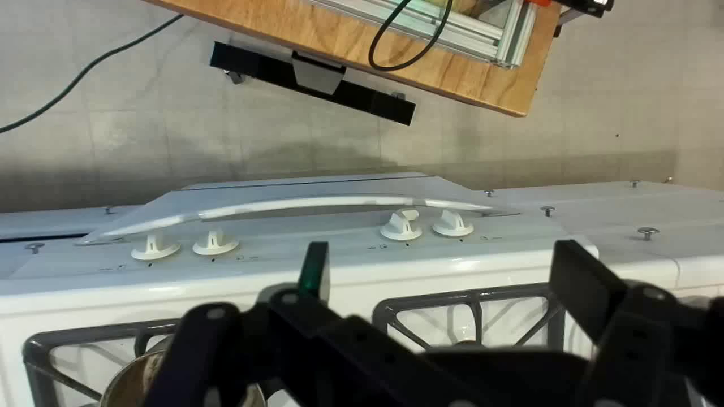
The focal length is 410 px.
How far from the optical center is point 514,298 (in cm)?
57.6

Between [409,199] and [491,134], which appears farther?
[491,134]

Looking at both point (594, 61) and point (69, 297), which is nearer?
point (69, 297)

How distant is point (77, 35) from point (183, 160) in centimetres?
47.6

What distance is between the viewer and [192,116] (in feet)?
4.421

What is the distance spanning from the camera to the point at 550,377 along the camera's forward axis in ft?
0.286

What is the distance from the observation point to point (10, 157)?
1.308 meters

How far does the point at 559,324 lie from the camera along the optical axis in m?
0.568

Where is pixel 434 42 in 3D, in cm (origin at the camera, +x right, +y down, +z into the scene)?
(9.9, -23.3, 59.0)

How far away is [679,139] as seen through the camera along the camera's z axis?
4.931ft

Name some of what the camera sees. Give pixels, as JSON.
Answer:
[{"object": "pot", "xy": [133, 379]}]

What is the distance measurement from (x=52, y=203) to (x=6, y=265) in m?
0.962

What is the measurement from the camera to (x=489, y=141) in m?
1.420

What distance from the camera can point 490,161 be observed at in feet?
4.699

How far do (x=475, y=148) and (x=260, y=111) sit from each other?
0.735 metres

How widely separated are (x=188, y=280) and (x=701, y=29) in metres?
1.819

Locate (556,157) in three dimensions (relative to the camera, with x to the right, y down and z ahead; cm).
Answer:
(67.3, -16.9, 145.5)
